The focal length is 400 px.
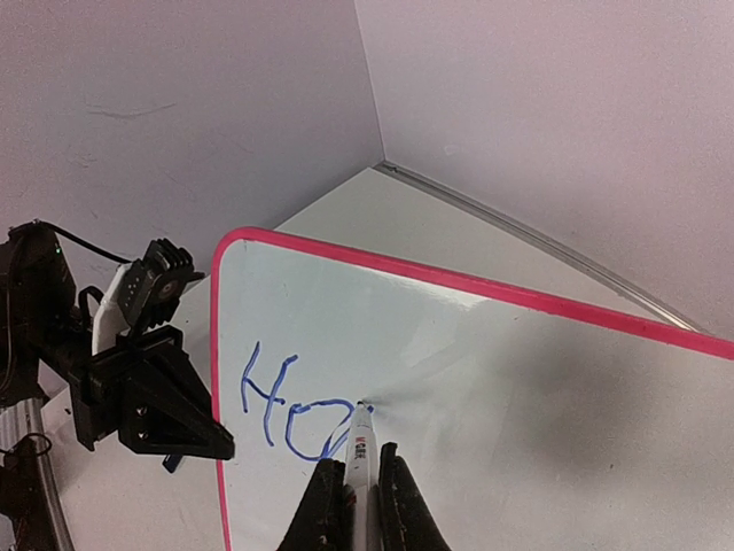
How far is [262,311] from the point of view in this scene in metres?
0.19

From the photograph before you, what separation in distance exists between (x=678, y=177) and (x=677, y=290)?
6.00 inches

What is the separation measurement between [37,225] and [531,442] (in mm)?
334

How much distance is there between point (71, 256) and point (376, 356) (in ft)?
1.60

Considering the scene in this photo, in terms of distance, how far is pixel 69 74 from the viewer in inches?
13.15

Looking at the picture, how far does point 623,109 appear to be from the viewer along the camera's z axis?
1.071 feet

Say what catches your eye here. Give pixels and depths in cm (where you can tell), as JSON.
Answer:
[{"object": "board", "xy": [516, 379], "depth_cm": 13.9}, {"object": "white marker", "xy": [362, 442]}, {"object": "lettering", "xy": [272, 397], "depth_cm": 19.6}]

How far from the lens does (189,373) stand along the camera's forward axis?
0.24 metres

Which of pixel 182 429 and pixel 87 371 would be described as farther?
pixel 182 429

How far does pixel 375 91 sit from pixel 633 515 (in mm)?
664

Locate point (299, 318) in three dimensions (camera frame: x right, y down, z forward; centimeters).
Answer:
(-2.7, 2.0, 17.9)

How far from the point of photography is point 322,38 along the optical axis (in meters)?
0.52

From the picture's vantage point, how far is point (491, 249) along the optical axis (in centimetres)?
51.3

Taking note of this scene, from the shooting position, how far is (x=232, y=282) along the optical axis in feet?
0.63

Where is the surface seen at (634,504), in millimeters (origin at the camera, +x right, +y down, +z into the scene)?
(116, 96, 119)

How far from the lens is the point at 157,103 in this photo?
0.43 m

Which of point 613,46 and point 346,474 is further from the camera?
point 613,46

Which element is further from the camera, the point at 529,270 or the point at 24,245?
the point at 529,270
